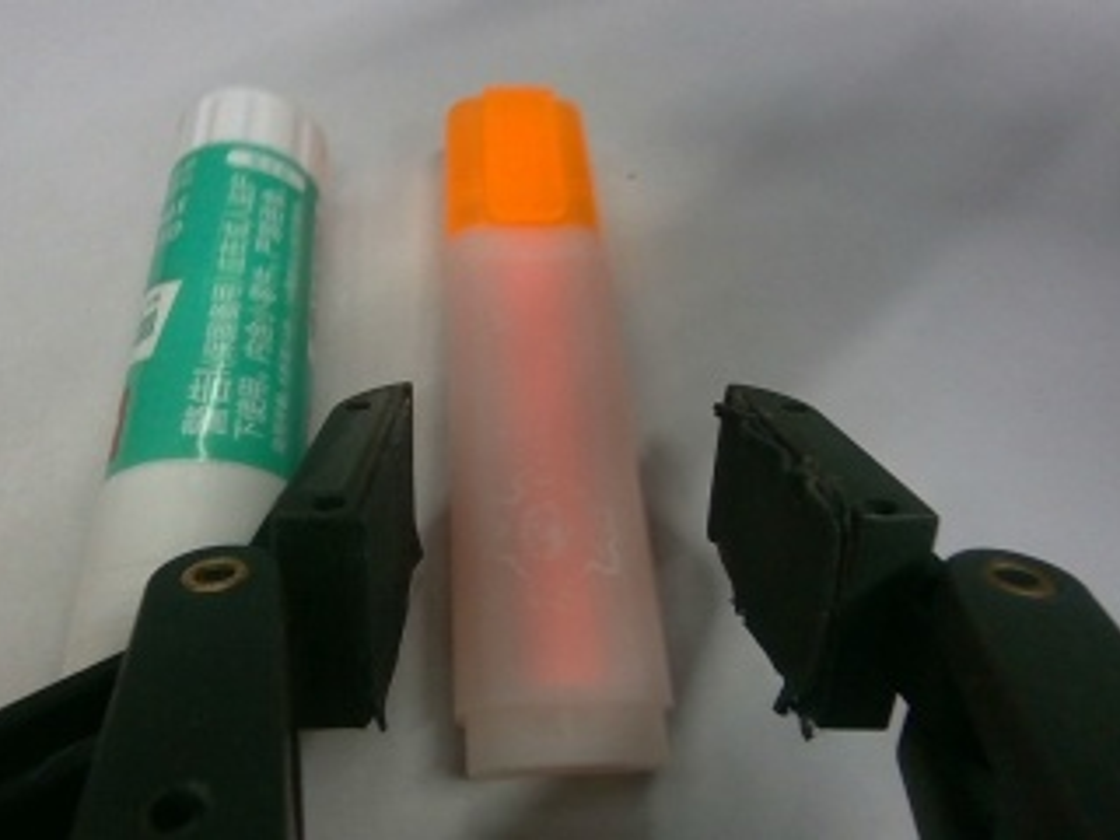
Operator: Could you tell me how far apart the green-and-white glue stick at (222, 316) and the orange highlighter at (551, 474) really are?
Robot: around 4.8 centimeters
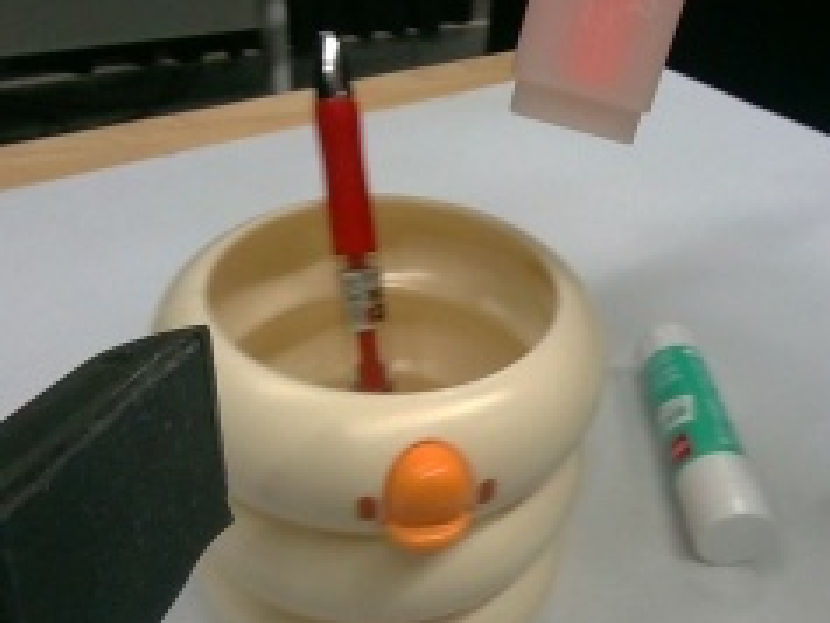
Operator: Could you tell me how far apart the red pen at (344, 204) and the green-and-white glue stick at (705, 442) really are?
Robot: around 14.0 centimeters
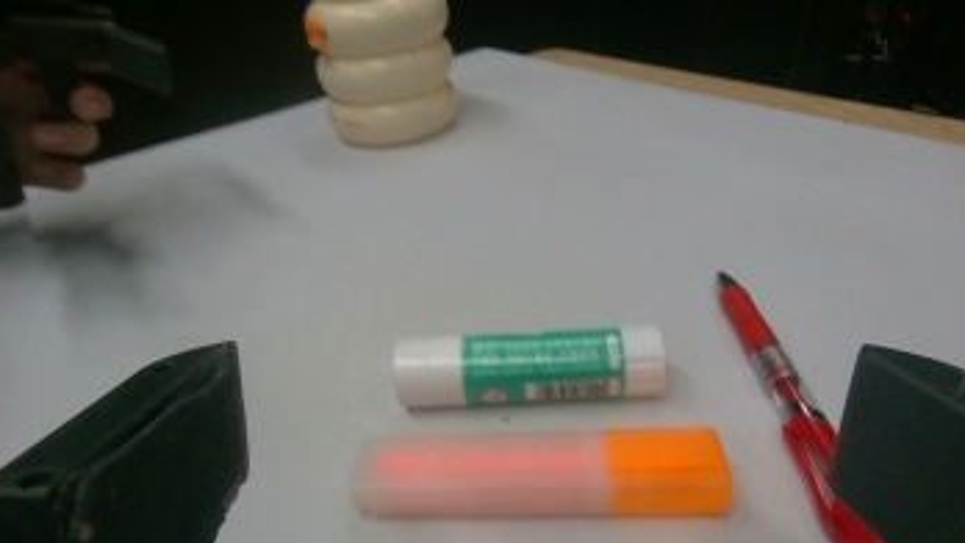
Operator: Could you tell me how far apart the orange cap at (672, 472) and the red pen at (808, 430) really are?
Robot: around 5.1 centimeters
